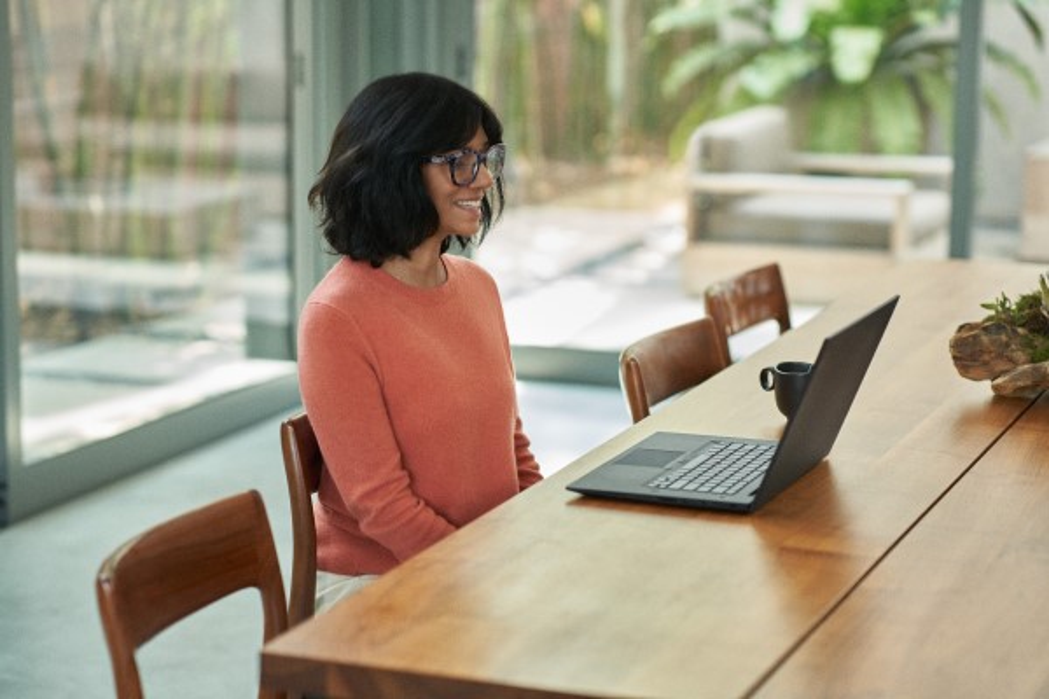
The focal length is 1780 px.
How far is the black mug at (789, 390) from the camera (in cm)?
255.3
